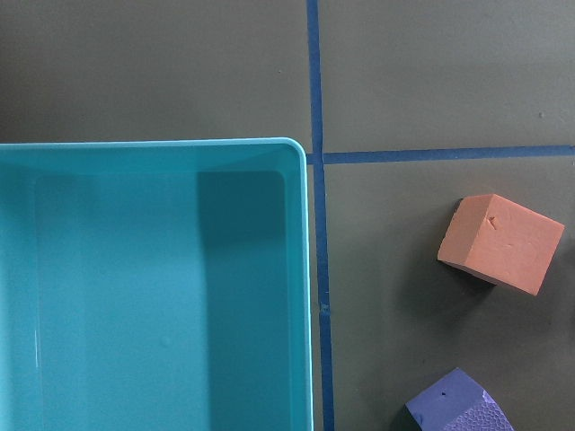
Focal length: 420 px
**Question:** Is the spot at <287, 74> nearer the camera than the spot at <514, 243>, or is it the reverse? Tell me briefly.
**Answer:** The spot at <514, 243> sits closer.

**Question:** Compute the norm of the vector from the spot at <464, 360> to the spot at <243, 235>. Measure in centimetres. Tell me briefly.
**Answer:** Best guess: 23cm.

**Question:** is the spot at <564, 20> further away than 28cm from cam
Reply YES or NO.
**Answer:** YES

